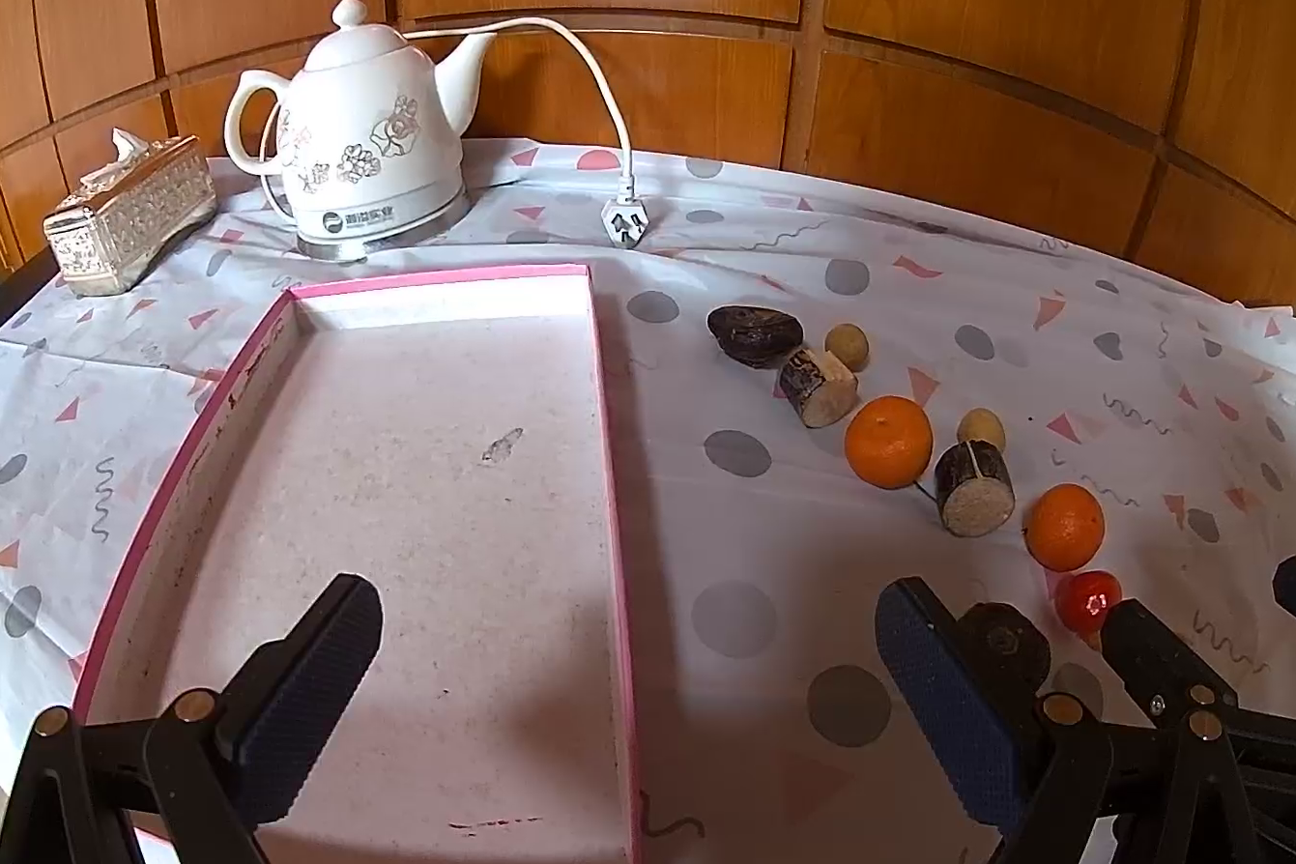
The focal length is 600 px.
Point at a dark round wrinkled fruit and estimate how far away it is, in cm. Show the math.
Position in the image: (758, 337)
Endpoints: (712, 332), (802, 341)
Size in pixels = √((802 - 712)² + (341 - 332)²) = 90 px
True size ≈ 4.7 cm
Depth = focal length · true size / size in pixels = 600 · 4.7 / 90 = 31.3 cm
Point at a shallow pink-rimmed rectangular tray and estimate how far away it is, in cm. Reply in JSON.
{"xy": [409, 433], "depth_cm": 25.9}
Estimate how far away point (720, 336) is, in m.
0.301
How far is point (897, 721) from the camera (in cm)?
16.3
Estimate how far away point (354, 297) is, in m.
0.316
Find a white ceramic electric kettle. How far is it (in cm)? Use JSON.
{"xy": [371, 119], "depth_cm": 35.1}
